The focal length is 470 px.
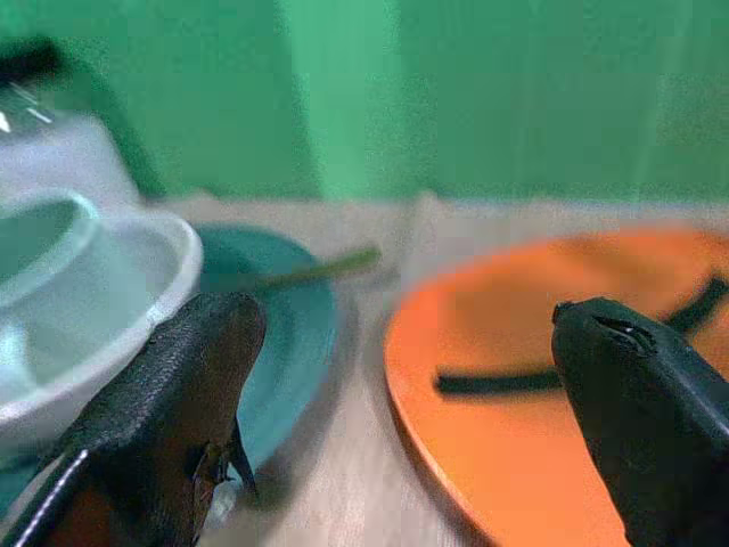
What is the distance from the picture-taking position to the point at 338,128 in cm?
35.2

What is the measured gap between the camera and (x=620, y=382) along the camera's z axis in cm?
7.6

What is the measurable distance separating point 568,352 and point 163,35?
368mm

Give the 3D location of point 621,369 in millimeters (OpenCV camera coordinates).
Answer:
(42, 16, 76)

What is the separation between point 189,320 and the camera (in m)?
0.079

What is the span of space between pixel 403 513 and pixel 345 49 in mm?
284

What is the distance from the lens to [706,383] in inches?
2.56

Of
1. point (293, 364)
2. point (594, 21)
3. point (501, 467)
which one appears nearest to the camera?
point (501, 467)

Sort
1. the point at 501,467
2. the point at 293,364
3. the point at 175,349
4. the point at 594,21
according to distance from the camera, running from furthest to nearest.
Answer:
the point at 594,21, the point at 293,364, the point at 501,467, the point at 175,349

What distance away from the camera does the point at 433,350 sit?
0.237 m

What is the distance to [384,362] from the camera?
0.231 meters

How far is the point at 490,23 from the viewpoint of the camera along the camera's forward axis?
287mm

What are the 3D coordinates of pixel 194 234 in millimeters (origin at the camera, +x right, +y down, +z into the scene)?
(-92, -21, 243)

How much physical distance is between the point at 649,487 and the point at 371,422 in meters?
0.157

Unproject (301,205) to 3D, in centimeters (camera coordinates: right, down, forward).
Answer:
(-5.7, -5.8, 39.6)

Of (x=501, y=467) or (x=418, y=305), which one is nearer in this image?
(x=501, y=467)

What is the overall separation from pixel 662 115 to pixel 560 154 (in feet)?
0.209

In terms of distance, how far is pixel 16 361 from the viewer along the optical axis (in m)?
0.180

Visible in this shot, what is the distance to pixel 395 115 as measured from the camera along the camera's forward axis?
33.7 centimetres

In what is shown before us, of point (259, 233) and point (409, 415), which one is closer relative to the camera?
point (409, 415)

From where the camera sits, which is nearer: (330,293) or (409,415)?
(409,415)

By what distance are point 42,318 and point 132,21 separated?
0.857ft

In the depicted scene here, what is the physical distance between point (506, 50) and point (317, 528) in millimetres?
289
